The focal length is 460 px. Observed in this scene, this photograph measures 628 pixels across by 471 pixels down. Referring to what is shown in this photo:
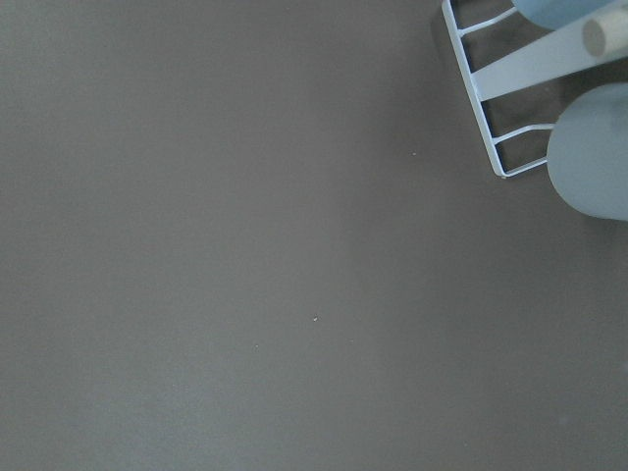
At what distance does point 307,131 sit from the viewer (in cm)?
33.1

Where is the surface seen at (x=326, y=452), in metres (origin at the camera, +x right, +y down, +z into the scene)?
(0.010, 0.176, 0.375)

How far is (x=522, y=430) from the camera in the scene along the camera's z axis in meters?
0.371

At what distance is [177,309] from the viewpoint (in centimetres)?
35.5

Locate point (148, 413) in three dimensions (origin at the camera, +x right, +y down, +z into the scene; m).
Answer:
(-0.134, 0.142, 0.369)

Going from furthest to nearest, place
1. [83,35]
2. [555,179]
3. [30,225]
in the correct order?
[30,225]
[83,35]
[555,179]

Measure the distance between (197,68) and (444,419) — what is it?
0.331 meters

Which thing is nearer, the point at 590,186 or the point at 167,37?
the point at 590,186

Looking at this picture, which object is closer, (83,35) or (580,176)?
(580,176)

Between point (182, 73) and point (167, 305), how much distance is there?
0.569 ft

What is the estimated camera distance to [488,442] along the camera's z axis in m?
0.373

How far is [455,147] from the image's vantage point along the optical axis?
33.3 centimetres

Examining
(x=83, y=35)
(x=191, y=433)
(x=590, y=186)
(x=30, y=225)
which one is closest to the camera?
(x=590, y=186)

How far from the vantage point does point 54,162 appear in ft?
1.100

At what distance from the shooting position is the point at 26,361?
0.362 metres

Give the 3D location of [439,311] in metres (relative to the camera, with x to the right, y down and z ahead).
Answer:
(0.097, 0.057, 0.355)

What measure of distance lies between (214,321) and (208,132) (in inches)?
5.65

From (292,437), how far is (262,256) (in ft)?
0.499

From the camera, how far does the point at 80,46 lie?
12.66 inches

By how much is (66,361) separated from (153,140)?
0.189m

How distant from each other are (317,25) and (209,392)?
0.953 ft

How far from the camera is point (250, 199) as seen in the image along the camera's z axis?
0.340 metres

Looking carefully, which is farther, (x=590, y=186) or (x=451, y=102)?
(x=451, y=102)
